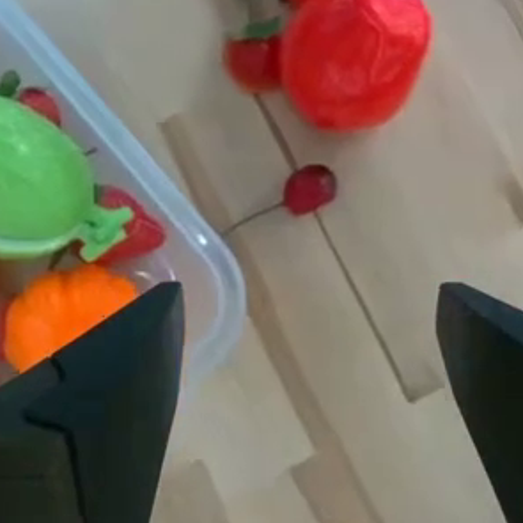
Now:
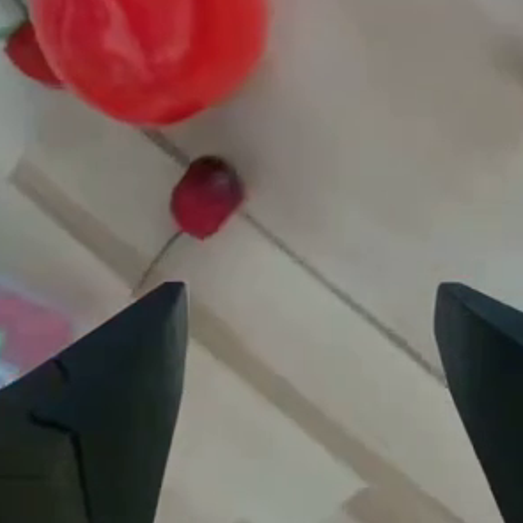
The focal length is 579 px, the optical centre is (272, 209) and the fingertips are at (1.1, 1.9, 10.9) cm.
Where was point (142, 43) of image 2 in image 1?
[367, 70]
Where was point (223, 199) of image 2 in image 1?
[324, 192]
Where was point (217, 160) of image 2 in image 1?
[328, 169]
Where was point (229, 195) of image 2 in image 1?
[327, 193]
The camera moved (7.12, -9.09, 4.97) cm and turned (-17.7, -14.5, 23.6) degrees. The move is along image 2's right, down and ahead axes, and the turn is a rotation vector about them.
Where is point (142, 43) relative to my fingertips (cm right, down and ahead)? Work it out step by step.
Same point in image 1: (367, 70)
Lens distortion: small
With the camera's turn undone = (367, 70) rotated by (17.7, 14.5, -23.6) degrees = (428, -224)
Disparity in x = 428 - 142 = 286 px
Pixels from centre = 428 - 272 = 156 px
Depth = (focal length * move right - pixels from centre * move ahead) / disparity = (579 * 7.12 - 156 * 4.97) / 286 = (4122.48 - 775.32) / 286 = 3347.16 / 286 = 11.7 cm
Right of the camera = (x - centre x) * depth / focal length = (142 - 272) * 11.7 / 579 = -2.6 cm
Down from the camera = (y - centre y) * depth / focal length = (43 - 209) * 11.7 / 579 = -3.4 cm
From the fingertips = (right, down, depth) - fingertips = (-2.6, -3.4, 11.7) - (1.1, 1.9, 10.9) = (-3.7, -5.3, 0.8) cm
Between the fingers? no
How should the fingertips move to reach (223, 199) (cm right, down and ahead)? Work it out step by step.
Same point in image 1: (324, 192)
Lens distortion: small
With the camera's turn undone = (324, 192) rotated by (17.7, 14.5, -23.6) degrees = (431, -52)
Disparity in y = -52 - 199 = -251 px
Pixels from centre = -52 - 209 = -261 px
Depth = (focal length * move down - pixels from centre * move ahead) / disparity = (579 * (-9.09) - (-261) * 4.97) / (-251) = (-5263.11 - (-1297.17)) / (-251) = -3965.94 / (-251) = 15.8 cm
Right of the camera = (x - centre x) * depth / focal length = (223 - 272) * 15.8 / 579 = -1.3 cm
Down from the camera = (y - centre y) * depth / focal length = (199 - 209) * 15.8 / 579 = -0.3 cm
From the fingertips = (right, down, depth) - fingertips = (-1.3, -0.3, 15.8) - (1.1, 1.9, 10.9) = (-2.4, -2.2, 4.9) cm
Between the fingers? no
